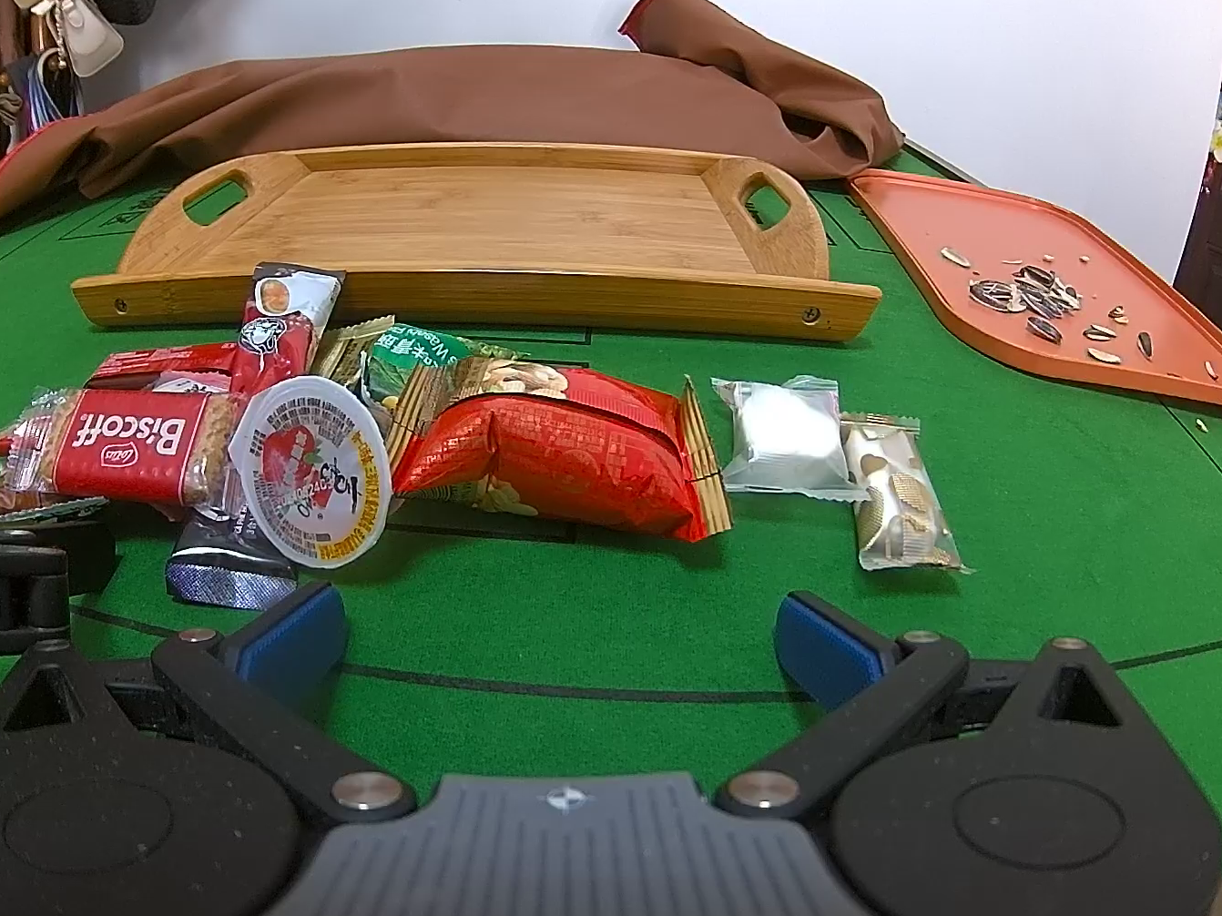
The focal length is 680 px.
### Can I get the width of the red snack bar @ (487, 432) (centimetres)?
4.1cm

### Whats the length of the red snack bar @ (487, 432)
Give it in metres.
0.091m

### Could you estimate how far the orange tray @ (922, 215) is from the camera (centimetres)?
46.4cm

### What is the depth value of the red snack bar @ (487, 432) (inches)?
6.6in

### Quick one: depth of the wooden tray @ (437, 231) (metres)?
0.354m

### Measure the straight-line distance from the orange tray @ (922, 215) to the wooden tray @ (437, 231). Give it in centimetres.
37.2cm

